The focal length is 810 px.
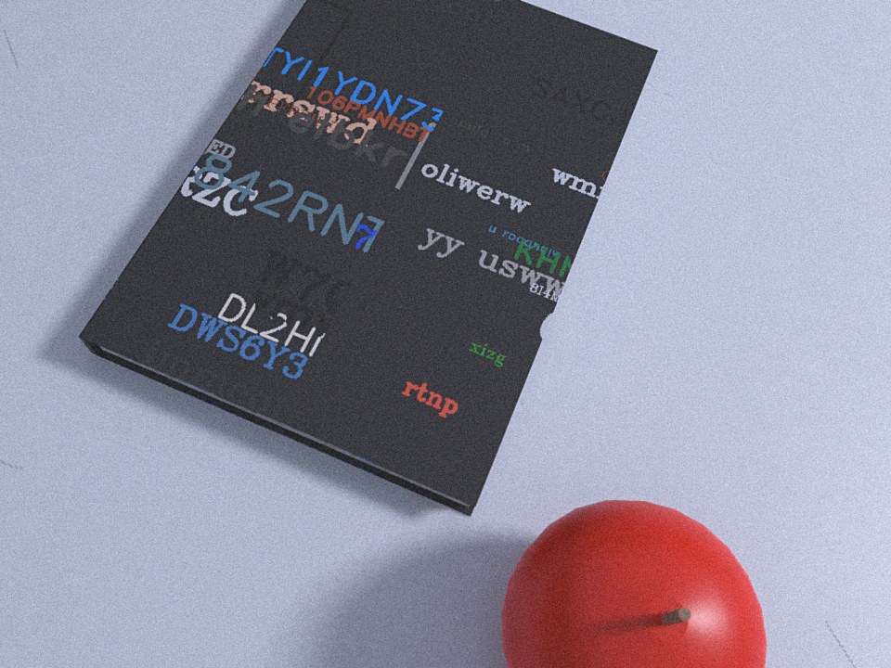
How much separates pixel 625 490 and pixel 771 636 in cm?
5.4

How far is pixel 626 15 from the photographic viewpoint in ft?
1.014

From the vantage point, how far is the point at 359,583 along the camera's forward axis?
0.217 m

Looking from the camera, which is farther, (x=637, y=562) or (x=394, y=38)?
(x=394, y=38)

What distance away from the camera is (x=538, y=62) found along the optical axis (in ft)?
0.915

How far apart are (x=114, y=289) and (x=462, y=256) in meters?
0.101

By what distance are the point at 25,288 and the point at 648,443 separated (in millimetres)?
192

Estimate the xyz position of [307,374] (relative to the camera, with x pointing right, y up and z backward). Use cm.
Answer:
(-3.8, -1.1, -22.6)

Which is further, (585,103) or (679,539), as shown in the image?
(585,103)

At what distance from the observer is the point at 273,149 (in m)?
0.256

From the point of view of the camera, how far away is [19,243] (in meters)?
0.250

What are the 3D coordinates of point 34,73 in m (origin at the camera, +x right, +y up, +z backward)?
(-0.140, 0.089, -0.277)

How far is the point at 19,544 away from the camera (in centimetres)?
21.5

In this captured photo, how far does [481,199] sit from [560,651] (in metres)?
0.138

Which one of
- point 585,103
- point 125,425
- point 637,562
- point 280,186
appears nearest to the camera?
point 637,562

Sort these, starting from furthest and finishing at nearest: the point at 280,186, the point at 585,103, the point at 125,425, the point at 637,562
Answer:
the point at 585,103
the point at 280,186
the point at 125,425
the point at 637,562

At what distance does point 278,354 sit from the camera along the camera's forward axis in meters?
0.228

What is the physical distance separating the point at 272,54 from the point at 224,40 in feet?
0.097

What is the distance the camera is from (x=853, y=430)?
0.807 feet

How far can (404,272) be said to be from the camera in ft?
0.793

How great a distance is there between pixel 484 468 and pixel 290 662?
0.070m

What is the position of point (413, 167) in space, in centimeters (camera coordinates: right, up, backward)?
(-1.0, 5.3, -25.7)
